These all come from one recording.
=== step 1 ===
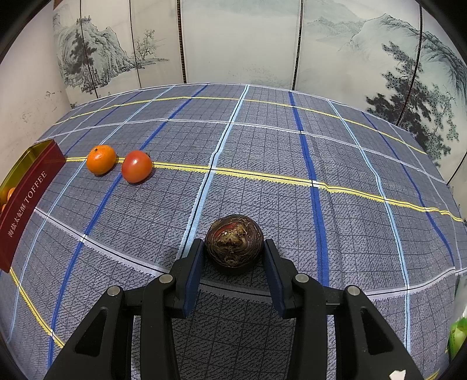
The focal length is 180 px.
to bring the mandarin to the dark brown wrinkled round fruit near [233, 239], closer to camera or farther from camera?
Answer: Closer.
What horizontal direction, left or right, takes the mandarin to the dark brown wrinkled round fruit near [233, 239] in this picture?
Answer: Right.
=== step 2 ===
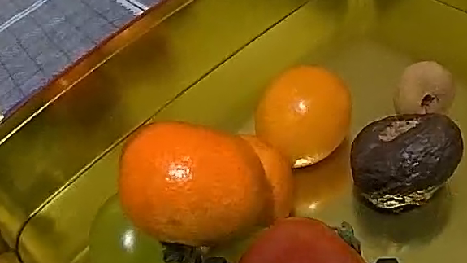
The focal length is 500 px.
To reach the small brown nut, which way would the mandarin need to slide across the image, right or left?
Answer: Right.
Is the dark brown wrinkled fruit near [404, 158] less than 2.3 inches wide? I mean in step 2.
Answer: Yes.
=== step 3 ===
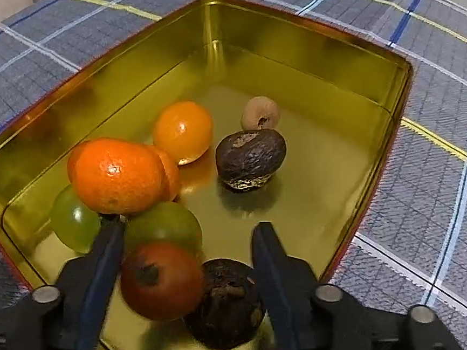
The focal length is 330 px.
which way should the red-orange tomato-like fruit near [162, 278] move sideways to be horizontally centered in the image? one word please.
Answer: Right.
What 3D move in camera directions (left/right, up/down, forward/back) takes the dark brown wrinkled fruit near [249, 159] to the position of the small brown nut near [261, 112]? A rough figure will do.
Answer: Right: 1 inch / up: 1 inch / forward: 1 inch.
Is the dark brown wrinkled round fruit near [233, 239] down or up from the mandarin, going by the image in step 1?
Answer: Down.
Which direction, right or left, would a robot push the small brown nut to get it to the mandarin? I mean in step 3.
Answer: Left.
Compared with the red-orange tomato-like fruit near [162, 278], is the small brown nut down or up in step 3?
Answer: Up.
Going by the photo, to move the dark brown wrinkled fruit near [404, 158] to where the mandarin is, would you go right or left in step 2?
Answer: Left.
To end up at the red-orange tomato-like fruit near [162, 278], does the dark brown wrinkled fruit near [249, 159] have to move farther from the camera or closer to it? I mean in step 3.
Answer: Closer.
